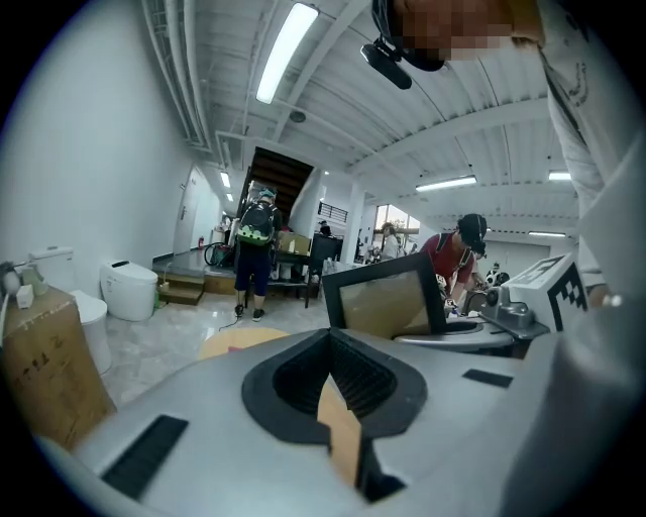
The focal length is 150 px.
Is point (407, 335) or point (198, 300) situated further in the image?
point (198, 300)

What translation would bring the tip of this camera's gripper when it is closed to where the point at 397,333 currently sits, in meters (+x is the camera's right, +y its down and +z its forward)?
(0.058, 0.020, 0.014)

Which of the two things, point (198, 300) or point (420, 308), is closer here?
point (420, 308)

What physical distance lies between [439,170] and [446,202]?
60.79 inches

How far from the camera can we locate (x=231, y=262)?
2812 mm

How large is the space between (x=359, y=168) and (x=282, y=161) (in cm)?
155.7

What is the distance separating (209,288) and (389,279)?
8.626ft

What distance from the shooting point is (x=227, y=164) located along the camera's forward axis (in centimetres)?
291.7

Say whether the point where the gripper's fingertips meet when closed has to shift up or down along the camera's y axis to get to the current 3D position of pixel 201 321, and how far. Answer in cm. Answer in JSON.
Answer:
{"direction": "down", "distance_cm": 65.9}

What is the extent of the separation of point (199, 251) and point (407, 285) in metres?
4.951

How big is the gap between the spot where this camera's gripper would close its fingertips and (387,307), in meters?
0.053

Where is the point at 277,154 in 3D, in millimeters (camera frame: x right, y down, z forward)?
(-943, -1932, 2560)

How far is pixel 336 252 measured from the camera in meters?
3.297

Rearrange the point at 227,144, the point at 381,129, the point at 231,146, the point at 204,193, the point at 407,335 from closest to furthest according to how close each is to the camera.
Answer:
the point at 407,335 → the point at 381,129 → the point at 227,144 → the point at 231,146 → the point at 204,193

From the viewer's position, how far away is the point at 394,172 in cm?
264.7

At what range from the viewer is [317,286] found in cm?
289.2

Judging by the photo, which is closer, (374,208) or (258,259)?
(258,259)

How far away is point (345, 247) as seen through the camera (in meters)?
3.257

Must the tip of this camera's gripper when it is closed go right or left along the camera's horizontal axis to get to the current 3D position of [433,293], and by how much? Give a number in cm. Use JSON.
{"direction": "right", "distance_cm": 9.0}

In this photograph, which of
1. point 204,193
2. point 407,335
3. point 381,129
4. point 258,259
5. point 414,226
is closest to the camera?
point 407,335

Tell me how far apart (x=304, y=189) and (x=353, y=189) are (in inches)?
47.04

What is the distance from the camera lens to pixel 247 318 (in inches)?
63.81

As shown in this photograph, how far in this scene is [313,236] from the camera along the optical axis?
9.856 ft

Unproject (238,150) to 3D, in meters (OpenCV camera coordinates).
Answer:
(-1.827, -2.179, 2.565)

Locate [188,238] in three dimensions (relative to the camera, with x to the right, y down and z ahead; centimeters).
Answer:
(-349.0, -40.3, 307.2)

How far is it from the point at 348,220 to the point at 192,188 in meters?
3.699

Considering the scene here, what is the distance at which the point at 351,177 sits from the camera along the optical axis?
299.6 centimetres
